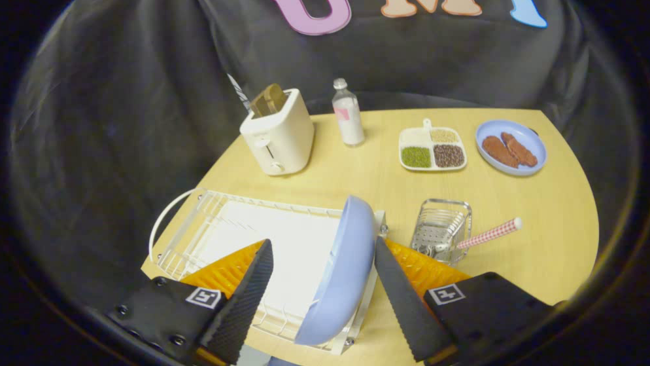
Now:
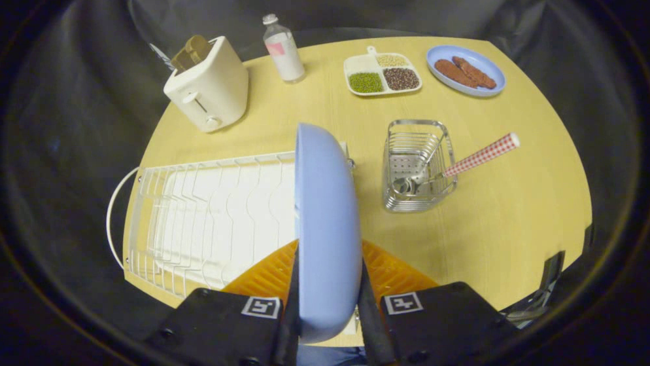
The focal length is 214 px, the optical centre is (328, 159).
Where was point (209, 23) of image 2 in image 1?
[285, 67]
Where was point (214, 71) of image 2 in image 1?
[287, 123]
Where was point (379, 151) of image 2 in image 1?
[413, 221]
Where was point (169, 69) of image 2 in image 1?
[245, 108]
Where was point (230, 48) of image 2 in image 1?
[301, 101]
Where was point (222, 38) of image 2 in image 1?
[296, 91]
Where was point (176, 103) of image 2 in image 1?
[248, 143]
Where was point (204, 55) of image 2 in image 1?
[279, 106]
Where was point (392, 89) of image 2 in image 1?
[438, 166]
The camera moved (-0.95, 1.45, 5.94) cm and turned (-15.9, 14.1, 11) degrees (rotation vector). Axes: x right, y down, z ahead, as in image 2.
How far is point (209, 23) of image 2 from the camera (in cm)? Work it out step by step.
In image 1: (285, 67)
Lens distortion: too large to triangulate
Depth by eye ≈ 52.8 cm
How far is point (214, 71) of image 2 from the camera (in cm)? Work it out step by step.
In image 1: (287, 123)
Lens distortion: too large to triangulate
Depth by eye ≈ 33.9 cm
